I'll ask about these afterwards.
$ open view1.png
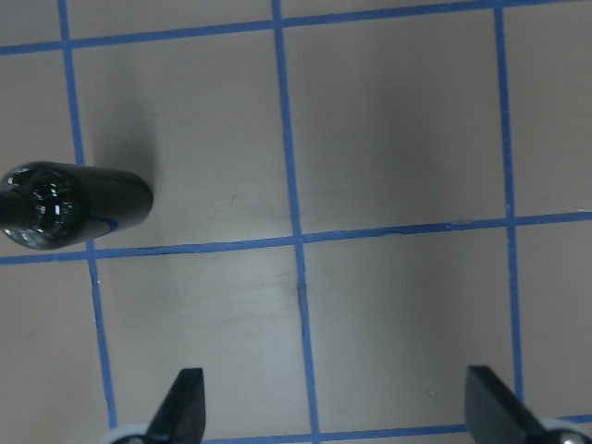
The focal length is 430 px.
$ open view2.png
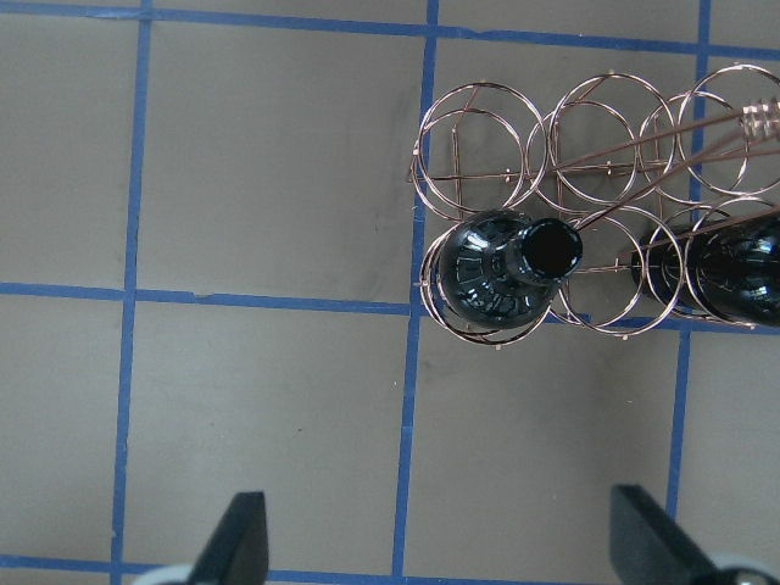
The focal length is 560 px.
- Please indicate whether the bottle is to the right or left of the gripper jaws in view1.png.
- left
